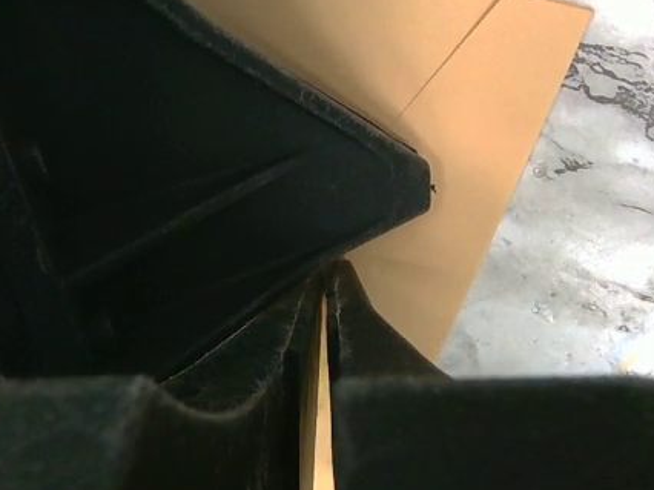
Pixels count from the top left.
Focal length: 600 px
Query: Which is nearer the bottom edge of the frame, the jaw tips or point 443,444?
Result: point 443,444
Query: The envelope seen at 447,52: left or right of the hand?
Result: right
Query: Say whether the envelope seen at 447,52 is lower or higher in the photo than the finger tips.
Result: higher
